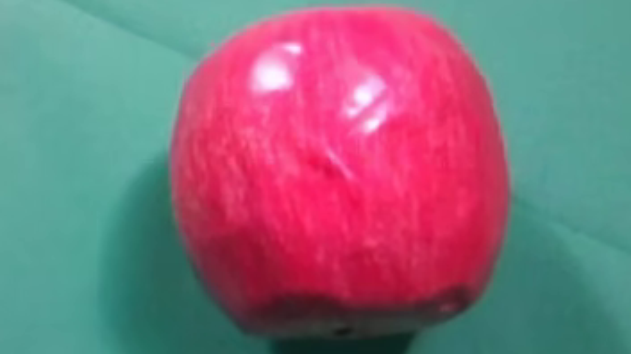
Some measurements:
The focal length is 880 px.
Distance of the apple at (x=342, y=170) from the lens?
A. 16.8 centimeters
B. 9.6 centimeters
A.
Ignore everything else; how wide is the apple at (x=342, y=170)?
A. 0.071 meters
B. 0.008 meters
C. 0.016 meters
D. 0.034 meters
A.
